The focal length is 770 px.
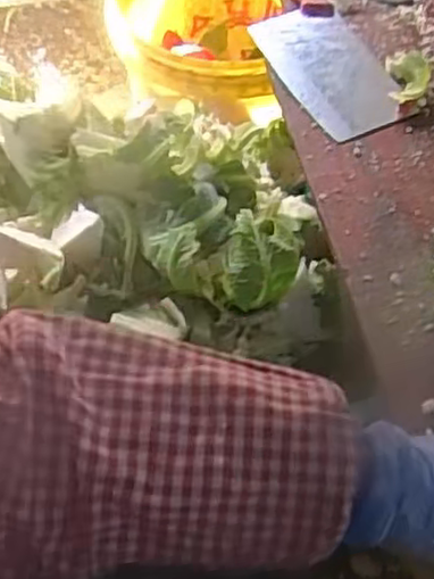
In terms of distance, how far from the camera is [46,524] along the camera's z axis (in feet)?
1.054

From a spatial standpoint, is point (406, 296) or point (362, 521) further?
point (406, 296)

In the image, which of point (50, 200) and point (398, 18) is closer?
point (50, 200)

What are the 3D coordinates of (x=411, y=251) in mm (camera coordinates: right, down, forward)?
(155, -30, 606)

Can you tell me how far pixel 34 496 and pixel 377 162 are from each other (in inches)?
18.06

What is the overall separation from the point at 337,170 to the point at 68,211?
23.6 centimetres

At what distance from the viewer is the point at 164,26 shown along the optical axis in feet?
3.485

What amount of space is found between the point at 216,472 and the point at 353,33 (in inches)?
22.98

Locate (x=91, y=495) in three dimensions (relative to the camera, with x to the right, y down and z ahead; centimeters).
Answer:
(-5.0, 8.3, 31.1)

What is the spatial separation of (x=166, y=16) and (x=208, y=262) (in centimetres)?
53.7

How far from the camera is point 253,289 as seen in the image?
2.047 feet

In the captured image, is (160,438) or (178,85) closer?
(160,438)

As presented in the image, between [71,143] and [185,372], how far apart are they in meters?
0.401

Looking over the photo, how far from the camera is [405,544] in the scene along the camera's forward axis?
31.1 cm

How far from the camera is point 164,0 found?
3.419ft

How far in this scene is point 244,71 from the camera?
2.786 feet

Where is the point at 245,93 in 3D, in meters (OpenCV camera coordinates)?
(0.033, -0.212, 0.857)

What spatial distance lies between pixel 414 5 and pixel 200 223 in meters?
0.355

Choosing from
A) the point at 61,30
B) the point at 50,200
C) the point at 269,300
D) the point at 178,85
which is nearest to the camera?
the point at 269,300

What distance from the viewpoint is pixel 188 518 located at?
318 millimetres

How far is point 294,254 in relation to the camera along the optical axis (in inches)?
24.73

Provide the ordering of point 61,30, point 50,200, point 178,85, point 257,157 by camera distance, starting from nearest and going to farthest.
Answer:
point 50,200
point 257,157
point 178,85
point 61,30

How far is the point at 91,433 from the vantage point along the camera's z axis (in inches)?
12.41
